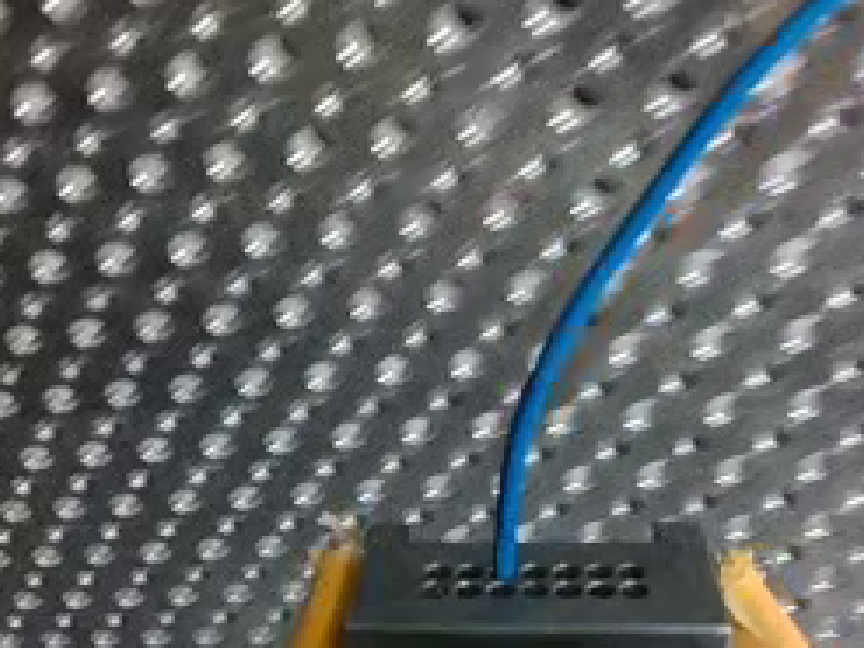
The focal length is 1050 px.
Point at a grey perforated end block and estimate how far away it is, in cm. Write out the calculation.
Pixel: (599, 628)
Opposite edges: (351, 612), (722, 612)
Size in the image = 722 - 351 = 371 px
Real size: about 4.0 cm
Depth = focal length * real size / size in the image = 1050 * 4.0 / 371 = 11.3 cm
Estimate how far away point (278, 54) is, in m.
0.22
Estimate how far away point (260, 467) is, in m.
0.30
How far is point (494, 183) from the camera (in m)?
0.23
